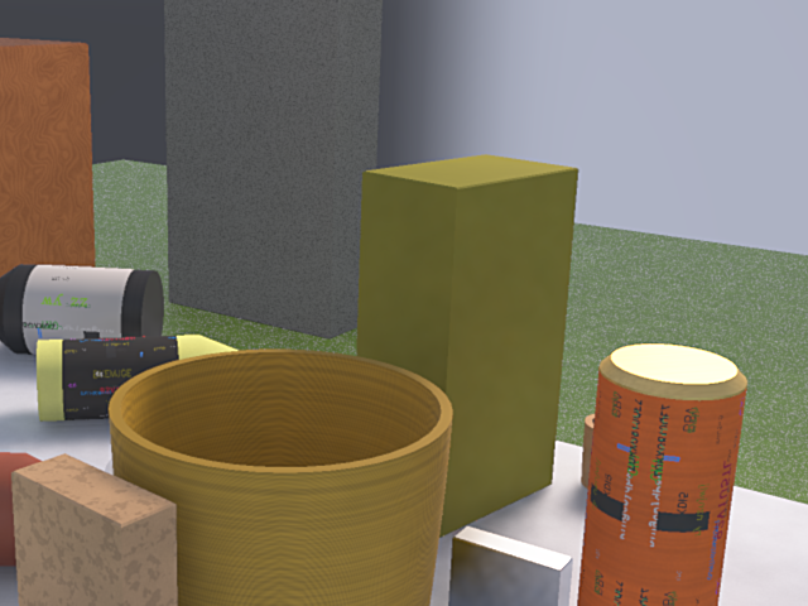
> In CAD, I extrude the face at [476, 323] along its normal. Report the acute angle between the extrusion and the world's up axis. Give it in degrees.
90
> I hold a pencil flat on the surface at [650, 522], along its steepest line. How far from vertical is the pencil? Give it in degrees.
0
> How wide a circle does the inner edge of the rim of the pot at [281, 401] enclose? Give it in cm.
13.0
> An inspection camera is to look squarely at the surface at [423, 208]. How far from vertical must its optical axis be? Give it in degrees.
90
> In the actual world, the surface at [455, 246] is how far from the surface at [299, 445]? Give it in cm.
11.8
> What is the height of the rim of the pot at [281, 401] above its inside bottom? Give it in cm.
10.2
